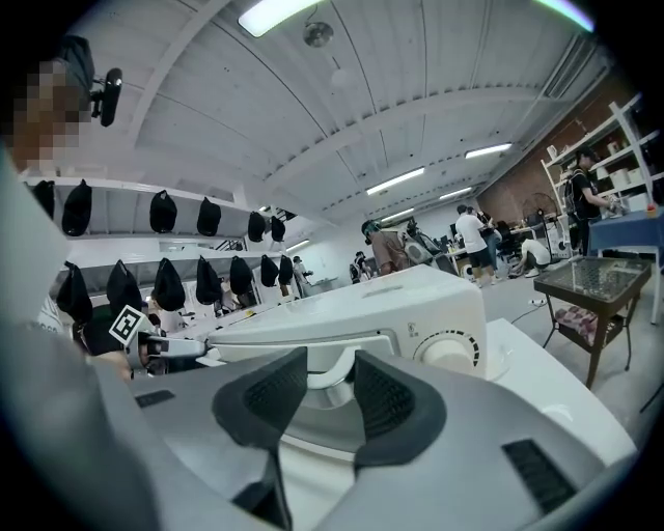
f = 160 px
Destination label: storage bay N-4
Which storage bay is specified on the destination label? Storage bay N-4
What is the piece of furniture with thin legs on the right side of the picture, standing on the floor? It is a small table with a glass-like top.
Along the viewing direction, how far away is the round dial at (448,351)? I'd estimate 9 centimetres.
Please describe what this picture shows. A gripper with black fingers is positioned at the handle of a white appliance in a large, bright workshop where several people are working near shelves and tables.
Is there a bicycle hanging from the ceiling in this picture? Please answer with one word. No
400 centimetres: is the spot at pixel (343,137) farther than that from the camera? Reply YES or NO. NO
